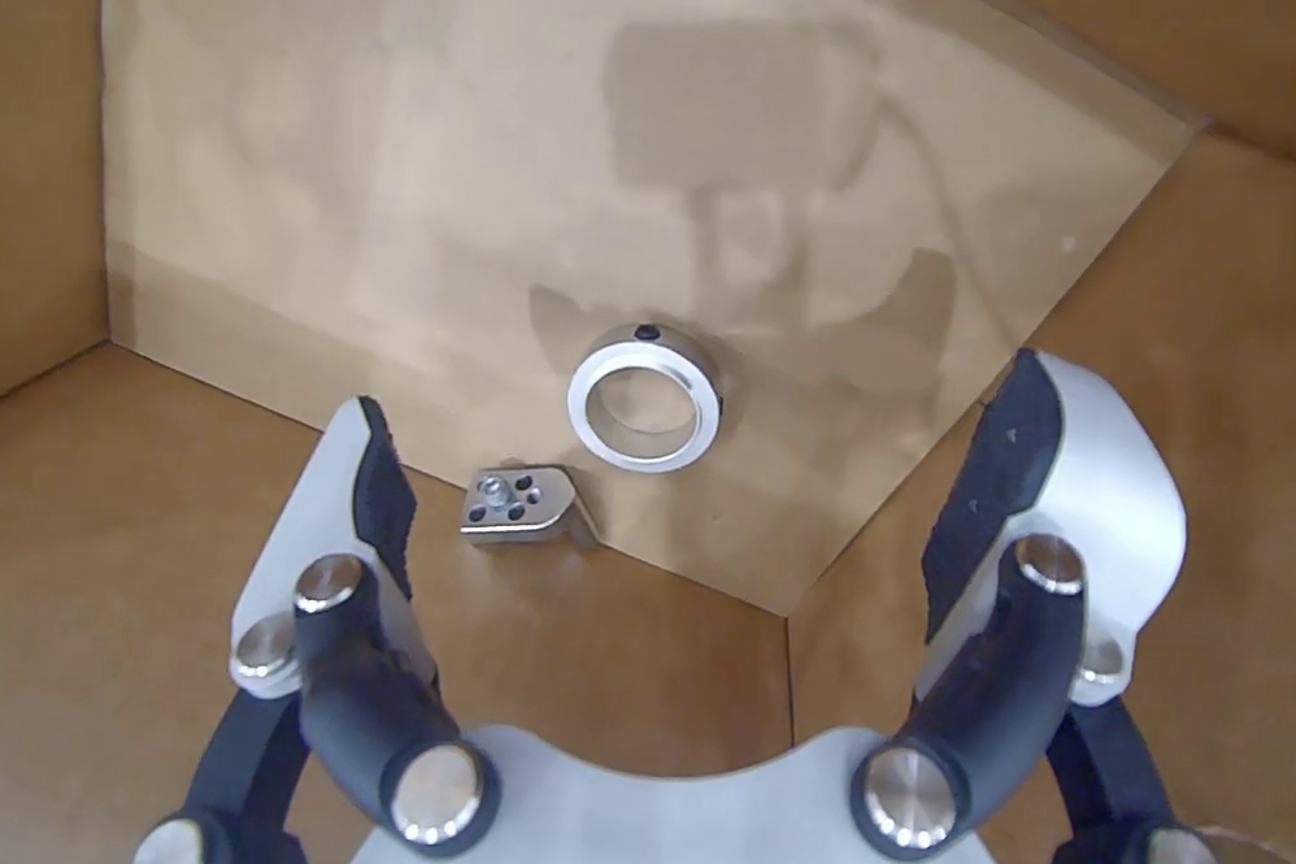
Prompt: Tell me if the small metal bracket is wider than 0.016 m.
Response: yes

Prompt: How long do you think the small metal bracket is?
Response: approx. 0.044 m

